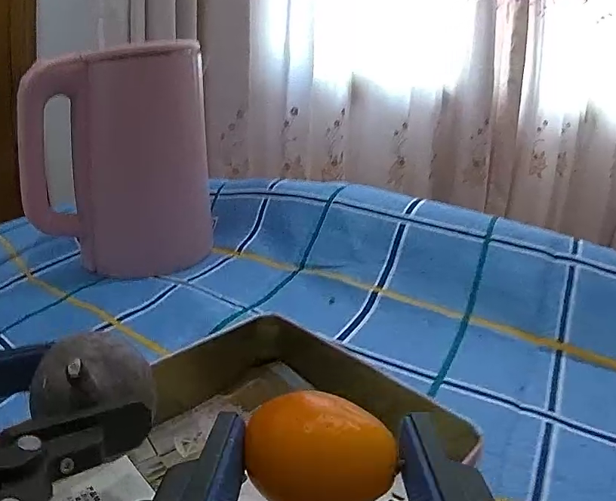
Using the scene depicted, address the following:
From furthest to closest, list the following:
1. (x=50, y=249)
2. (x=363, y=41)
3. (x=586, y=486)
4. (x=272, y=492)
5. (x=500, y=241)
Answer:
(x=363, y=41)
(x=50, y=249)
(x=500, y=241)
(x=586, y=486)
(x=272, y=492)

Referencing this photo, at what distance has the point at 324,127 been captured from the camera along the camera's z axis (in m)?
1.157

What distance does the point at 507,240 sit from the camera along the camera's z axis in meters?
0.372

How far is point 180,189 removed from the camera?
0.417 m

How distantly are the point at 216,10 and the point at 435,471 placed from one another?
105.8cm

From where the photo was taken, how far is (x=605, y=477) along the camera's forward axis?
0.198m

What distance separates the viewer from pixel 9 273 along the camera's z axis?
0.396 m

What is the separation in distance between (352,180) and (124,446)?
1187 millimetres

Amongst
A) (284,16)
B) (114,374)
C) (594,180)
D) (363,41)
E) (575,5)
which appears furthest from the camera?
(594,180)

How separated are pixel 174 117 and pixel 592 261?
0.379 m

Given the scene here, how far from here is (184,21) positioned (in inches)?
35.30

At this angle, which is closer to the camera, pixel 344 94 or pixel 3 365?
pixel 3 365

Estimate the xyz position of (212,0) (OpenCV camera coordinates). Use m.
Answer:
(-0.214, -0.567, 0.921)

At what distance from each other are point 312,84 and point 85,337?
40.84 inches

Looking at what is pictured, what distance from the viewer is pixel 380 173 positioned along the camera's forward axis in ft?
4.188

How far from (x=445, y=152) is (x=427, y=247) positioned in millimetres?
1079

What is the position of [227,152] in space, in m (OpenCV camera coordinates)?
(-0.189, -0.234, 1.070)

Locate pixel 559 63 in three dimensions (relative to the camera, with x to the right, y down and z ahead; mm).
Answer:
(914, -718, 1436)

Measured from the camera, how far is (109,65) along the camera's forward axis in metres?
0.347

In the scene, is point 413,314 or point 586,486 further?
point 413,314

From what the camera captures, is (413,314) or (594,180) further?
(594,180)

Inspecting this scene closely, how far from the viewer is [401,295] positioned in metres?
0.374

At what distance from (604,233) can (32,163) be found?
7.293ft
